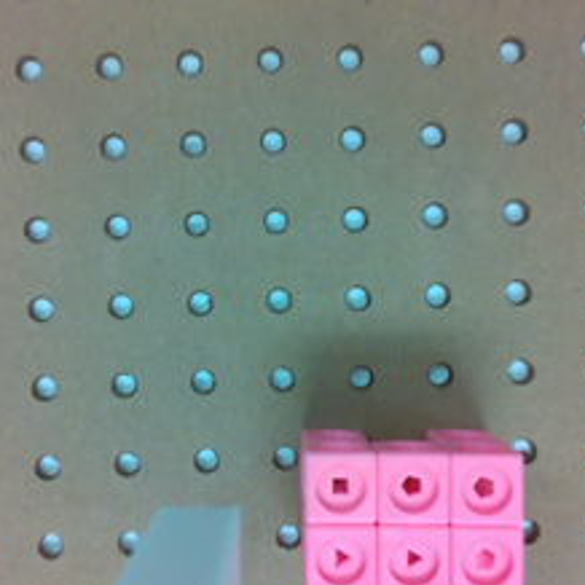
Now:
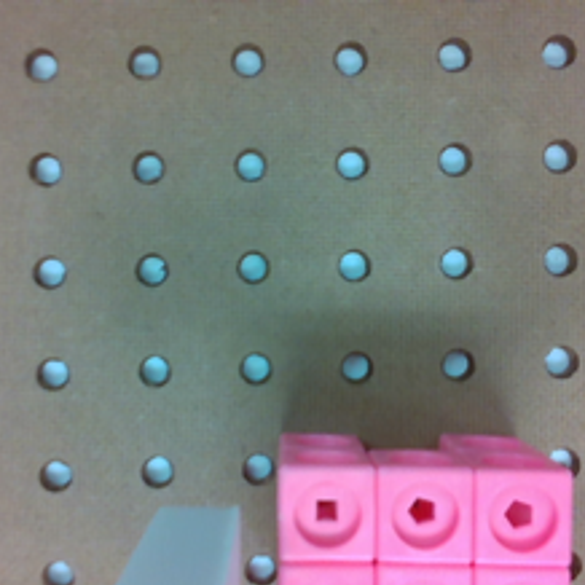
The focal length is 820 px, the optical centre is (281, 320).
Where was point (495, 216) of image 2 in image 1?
[467, 258]
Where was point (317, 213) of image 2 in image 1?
[329, 257]
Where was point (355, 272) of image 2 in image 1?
[359, 303]
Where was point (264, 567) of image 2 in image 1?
[290, 534]
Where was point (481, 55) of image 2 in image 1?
[454, 134]
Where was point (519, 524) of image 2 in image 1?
[484, 494]
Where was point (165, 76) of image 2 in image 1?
[208, 154]
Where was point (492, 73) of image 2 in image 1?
[463, 148]
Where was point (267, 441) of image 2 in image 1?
[291, 436]
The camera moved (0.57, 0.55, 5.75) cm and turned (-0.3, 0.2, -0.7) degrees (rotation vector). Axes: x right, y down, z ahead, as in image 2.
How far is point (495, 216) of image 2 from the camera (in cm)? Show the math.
Match in image 1: (467, 258)
Lens distortion: small
Without the rotation = (467, 258) rotated by (0.3, -0.2, 0.7) degrees = (465, 256)
Parallax in y = 256 - 216 = 40 px
Pixels from centre = 256 - 320 = -64 px
Depth = (focal length · move down - pixels from centre · move ahead) / parallax = (820 · 0.55 - (-64) · 5.75) / 40 = (451 - (-368)) / 40 = 819 / 40 = 20.5 cm
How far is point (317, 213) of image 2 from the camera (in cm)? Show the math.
Match in image 1: (329, 257)
Lens distortion: small
Without the rotation = (329, 257) rotated by (0.3, -0.2, 0.7) degrees = (327, 253)
Parallax in y = 253 - 213 = 40 px
Pixels from centre = 253 - 320 = -67 px
Depth = (focal length · move down - pixels from centre · move ahead) / parallax = (820 · 0.55 - (-67) · 5.75) / 40 = (451 - (-385.25)) / 40 = 836.25 / 40 = 20.9 cm
